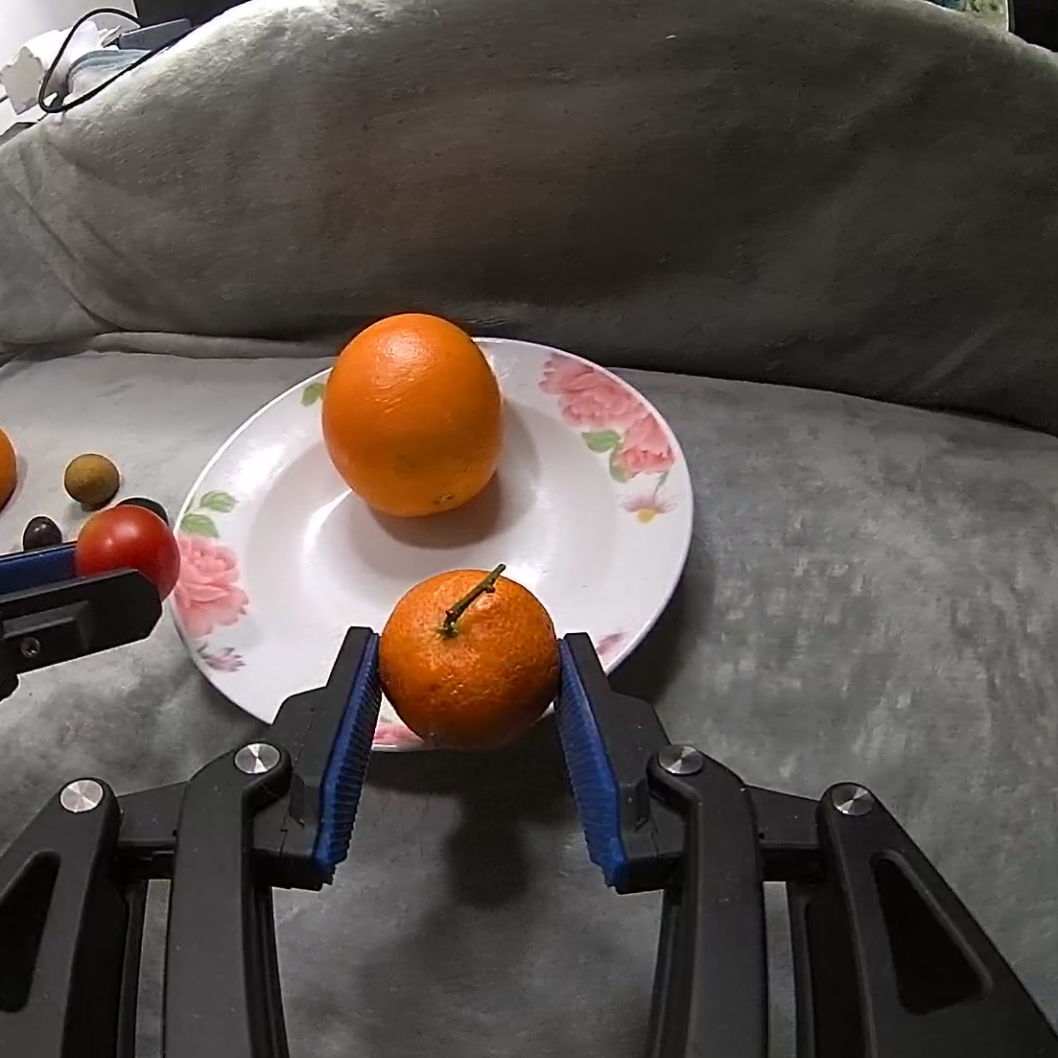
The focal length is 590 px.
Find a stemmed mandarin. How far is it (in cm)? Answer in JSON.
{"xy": [467, 658], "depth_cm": 10.4}
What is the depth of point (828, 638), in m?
0.162
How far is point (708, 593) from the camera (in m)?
0.184
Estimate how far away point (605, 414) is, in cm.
21.6
